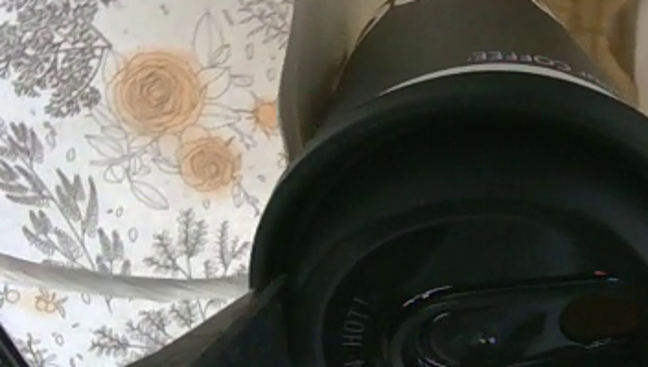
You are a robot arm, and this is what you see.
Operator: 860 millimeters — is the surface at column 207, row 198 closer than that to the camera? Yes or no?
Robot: yes
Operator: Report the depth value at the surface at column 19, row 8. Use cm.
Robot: The depth is 37.0 centimeters.
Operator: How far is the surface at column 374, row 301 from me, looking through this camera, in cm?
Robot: 13.1 centimeters or so.
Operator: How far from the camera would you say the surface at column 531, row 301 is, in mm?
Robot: Maybe 127 millimeters.
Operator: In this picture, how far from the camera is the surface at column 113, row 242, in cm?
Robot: About 41.0 centimeters from the camera.
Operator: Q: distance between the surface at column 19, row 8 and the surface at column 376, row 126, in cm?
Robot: Looks like 28.4 centimeters.
